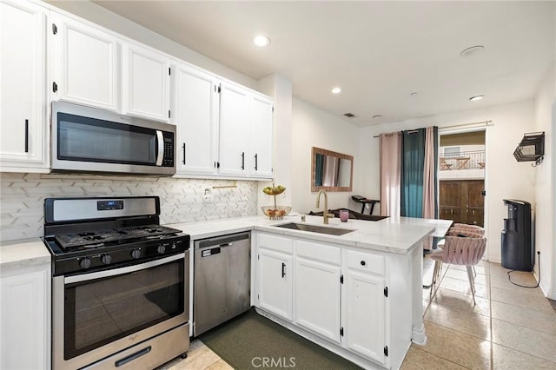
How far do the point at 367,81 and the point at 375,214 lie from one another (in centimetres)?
340

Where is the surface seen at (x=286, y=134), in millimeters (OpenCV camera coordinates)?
(113, -694, 3381)

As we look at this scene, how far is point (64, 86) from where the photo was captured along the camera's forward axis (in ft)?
5.38

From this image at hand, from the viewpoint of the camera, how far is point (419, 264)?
7.05 feet

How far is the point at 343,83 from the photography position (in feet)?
11.6

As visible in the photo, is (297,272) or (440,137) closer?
(297,272)

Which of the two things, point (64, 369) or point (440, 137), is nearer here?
point (64, 369)

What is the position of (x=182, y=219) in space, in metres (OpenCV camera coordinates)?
(-0.99, 0.36, 2.57)

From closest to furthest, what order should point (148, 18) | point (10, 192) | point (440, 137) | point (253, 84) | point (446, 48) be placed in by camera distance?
1. point (10, 192)
2. point (148, 18)
3. point (446, 48)
4. point (253, 84)
5. point (440, 137)

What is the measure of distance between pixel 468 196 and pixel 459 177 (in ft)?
1.81

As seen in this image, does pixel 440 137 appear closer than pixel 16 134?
No

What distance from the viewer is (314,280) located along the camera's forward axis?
2008 millimetres

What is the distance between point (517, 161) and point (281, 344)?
16.0ft

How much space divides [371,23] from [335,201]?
134 inches

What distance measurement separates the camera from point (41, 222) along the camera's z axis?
69.3 inches

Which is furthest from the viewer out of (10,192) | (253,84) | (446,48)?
(253,84)

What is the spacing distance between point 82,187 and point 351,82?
11.0 feet

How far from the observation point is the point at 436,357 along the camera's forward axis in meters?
1.92

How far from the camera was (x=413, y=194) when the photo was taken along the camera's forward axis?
17.0 ft

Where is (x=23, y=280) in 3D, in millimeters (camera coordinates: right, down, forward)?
(-1308, 492, 1270)

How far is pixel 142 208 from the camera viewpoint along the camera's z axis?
2.19 meters

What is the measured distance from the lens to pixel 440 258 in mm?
2926

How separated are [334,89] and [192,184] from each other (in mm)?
2523
